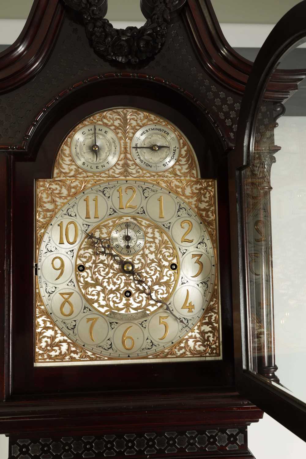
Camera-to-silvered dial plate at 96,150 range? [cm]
The distance between the lens and the silvered dial plate at 96,150 is 115.2 cm.
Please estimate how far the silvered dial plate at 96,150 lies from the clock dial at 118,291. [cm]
The distance of the silvered dial plate at 96,150 from the clock dial at 118,291 is about 25.2 cm.
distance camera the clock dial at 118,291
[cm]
Measured from the camera, the clock dial at 118,291 is 113.3 cm away.
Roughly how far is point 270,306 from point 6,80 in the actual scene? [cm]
The 3D distance between point 270,306 and point 6,80 comes to 58.1 cm.
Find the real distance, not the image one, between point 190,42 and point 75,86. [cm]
The estimated distance from point 75,86 to point 190,42 is 21.7 cm.
